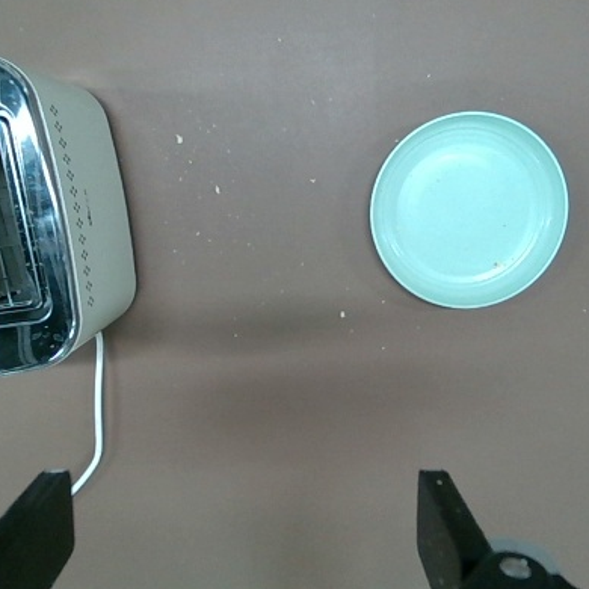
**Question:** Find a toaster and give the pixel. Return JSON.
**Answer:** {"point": [85, 233]}

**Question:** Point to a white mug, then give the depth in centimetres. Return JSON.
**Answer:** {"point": null, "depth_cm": null}

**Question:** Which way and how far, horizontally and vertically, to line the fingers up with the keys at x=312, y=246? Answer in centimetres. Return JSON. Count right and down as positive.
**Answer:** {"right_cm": null, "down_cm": null}

